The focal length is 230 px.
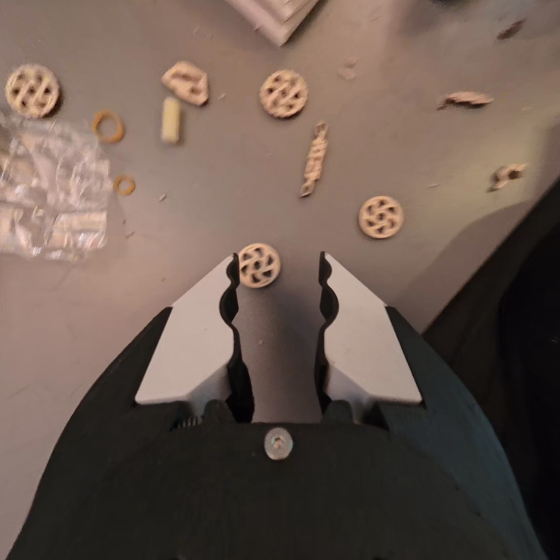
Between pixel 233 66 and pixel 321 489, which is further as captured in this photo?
pixel 233 66

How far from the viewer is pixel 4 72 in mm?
160

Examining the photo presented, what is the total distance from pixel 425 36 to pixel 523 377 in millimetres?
269

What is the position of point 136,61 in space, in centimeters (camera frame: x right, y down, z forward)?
(-10.2, -15.5, 16.6)

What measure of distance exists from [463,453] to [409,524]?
0.02 metres

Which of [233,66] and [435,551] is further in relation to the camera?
[233,66]

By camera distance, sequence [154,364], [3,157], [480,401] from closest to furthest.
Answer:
[154,364] → [3,157] → [480,401]

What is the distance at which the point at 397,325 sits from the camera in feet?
0.27

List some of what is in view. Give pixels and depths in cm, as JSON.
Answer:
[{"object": "grey table", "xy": [212, 197], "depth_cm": 17.2}, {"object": "small wooden wheel", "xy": [259, 265], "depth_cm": 17.5}]

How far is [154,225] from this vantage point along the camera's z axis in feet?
0.56

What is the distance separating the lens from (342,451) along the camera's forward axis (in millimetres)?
48

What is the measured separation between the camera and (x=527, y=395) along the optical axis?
170 millimetres

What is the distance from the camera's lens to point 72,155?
162mm

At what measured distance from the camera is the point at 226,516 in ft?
0.13

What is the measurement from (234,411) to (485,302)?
8.46 inches

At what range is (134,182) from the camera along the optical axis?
168 millimetres

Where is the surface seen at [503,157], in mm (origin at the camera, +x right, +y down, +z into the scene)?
(179, -99, 188)

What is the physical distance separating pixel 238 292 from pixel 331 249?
3.07 inches
